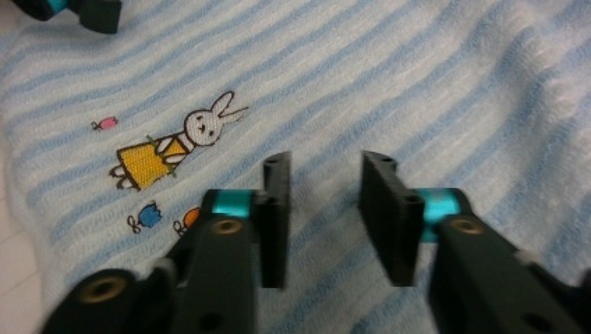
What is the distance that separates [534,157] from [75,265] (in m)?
0.205

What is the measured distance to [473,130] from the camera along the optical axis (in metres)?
0.148

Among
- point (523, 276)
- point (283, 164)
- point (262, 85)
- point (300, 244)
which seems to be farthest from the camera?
point (262, 85)

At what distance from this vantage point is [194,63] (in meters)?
0.171

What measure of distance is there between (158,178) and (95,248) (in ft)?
0.131

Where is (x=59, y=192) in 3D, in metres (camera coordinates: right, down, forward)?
(-0.111, 0.012, 0.142)

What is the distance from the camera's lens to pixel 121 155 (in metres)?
0.152

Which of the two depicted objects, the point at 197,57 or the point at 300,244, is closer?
the point at 300,244

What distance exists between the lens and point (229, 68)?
0.555 feet

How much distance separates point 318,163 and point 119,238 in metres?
0.096

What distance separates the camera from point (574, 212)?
121 mm

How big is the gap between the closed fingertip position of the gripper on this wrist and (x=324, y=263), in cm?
3.9

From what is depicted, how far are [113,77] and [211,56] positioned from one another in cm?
5.7

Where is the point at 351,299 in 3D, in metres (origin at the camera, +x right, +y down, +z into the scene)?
(0.021, 0.049, 0.111)

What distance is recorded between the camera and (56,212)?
0.138 m

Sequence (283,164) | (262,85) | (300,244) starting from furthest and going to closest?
1. (262,85)
2. (300,244)
3. (283,164)

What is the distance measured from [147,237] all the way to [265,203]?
75mm

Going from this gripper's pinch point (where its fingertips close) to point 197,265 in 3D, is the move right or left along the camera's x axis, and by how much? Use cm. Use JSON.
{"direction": "left", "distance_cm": 2.7}

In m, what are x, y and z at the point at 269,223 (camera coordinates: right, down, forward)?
(-0.006, 0.014, 0.077)

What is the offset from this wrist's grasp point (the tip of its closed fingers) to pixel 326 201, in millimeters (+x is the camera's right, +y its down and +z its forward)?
(5, 8, 15)

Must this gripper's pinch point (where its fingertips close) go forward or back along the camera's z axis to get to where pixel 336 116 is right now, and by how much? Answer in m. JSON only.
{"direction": "forward", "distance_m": 0.043}

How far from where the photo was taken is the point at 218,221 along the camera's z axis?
0.070 meters

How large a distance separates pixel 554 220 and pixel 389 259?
9.3cm

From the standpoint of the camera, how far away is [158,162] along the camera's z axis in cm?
15.0

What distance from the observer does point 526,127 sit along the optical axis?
0.464 ft

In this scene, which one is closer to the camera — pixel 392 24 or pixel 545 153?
pixel 545 153

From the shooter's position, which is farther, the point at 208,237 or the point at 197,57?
the point at 197,57
